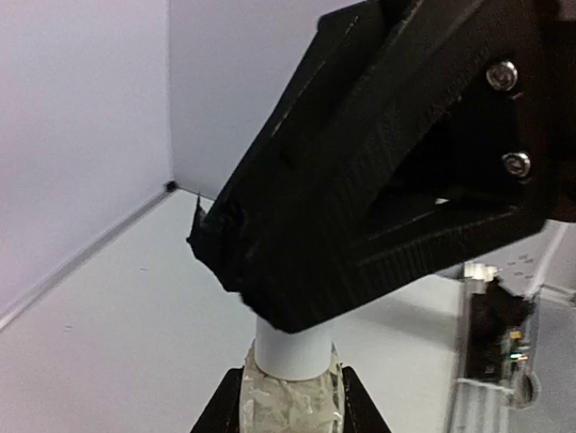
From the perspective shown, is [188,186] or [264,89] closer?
[264,89]

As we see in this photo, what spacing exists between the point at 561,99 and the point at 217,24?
0.737m

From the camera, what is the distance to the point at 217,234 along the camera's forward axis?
6.5cm

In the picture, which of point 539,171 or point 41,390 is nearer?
point 539,171

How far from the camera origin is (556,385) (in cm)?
47.6

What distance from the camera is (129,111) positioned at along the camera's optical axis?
0.704 metres

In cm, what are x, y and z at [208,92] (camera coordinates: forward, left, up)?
(76.2, 17.6, 27.3)

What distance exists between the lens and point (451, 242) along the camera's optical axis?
0.228 ft

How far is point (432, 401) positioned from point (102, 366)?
0.502 metres

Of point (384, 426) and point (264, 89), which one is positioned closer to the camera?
point (384, 426)

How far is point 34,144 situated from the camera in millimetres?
507

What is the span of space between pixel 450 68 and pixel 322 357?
0.207 feet

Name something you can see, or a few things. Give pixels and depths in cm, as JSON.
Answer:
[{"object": "small bottle", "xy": [286, 416], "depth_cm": 6.8}]

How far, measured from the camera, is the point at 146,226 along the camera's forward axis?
76.8 centimetres

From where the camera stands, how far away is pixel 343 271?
0.061m

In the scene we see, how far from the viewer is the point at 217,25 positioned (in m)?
0.672

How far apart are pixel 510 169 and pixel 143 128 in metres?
0.812

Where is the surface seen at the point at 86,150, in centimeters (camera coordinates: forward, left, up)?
(62.7, 39.4, 12.4)
